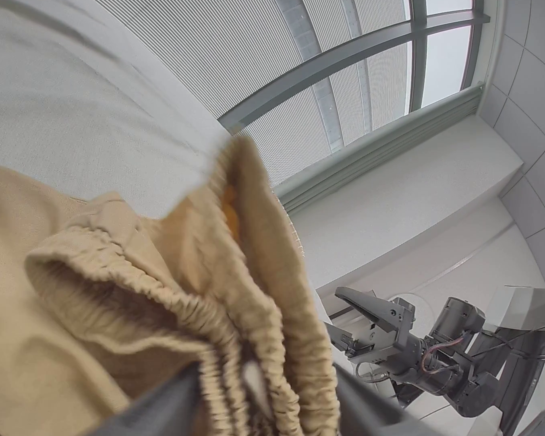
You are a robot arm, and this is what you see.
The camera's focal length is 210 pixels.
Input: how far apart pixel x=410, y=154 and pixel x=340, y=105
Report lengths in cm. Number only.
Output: 102.9
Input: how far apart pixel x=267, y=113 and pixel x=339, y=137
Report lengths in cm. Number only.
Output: 69.2
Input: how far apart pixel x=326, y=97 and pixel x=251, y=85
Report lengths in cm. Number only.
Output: 50.0
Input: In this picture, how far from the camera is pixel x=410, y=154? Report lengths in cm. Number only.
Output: 188.4
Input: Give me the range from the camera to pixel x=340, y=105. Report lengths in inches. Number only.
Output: 55.0
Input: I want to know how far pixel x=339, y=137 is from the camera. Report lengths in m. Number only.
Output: 1.646
